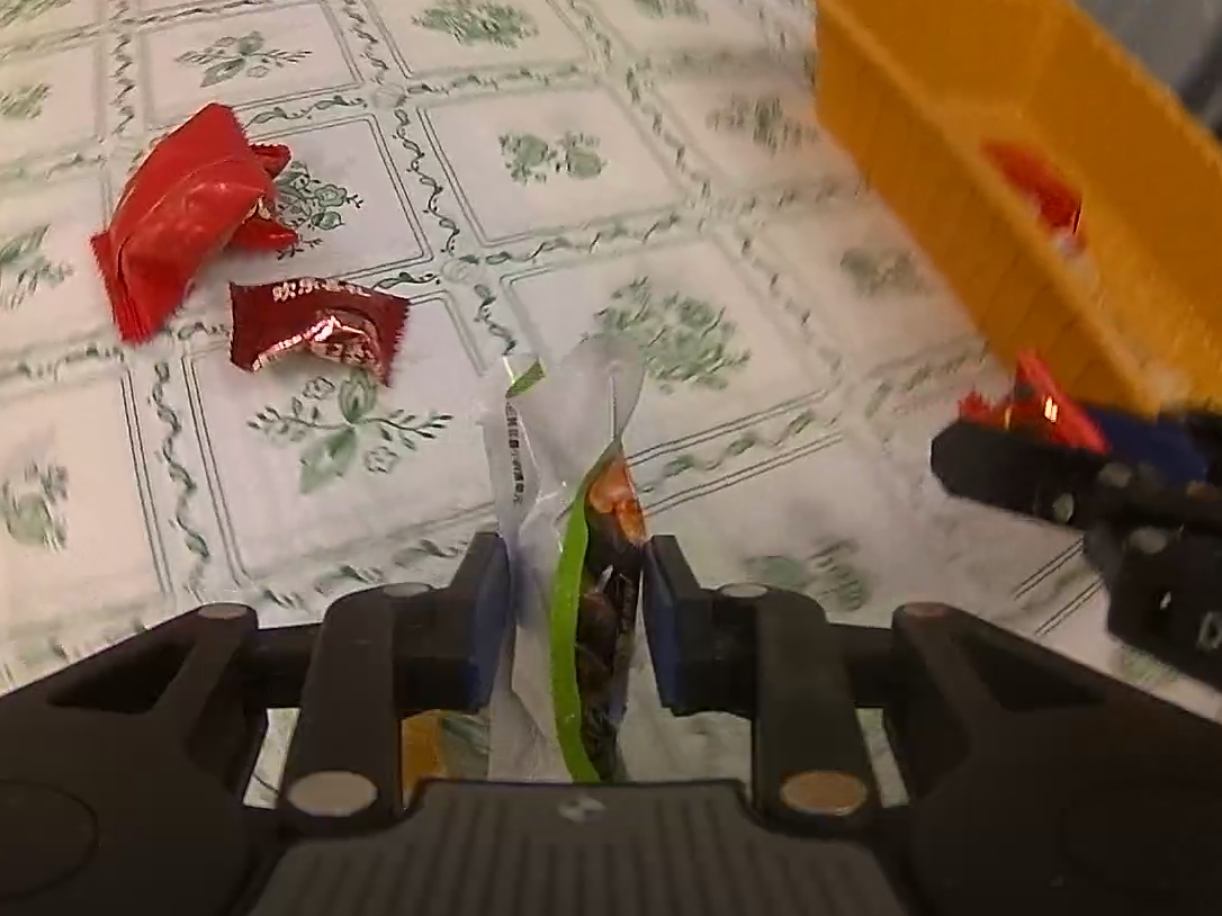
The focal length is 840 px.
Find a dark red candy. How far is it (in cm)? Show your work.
Location: (305, 315)
Edge pixels: (233, 320), (400, 335)
Size in pixels = √((400 - 233)² + (335 - 320)²) = 168 px
Real size ≈ 4.8 cm
Distance from the camera = focal length × real size / size in pixels = 840 × 4.8 / 168 = 24.0 cm
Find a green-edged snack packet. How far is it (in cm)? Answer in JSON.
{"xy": [567, 509], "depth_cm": 13.4}
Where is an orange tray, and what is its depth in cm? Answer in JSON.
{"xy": [1193, 295], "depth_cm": 33.9}
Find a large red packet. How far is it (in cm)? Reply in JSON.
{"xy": [192, 194], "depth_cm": 21.6}
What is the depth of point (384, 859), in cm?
5.3
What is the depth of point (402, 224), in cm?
27.1
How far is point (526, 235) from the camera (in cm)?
27.8
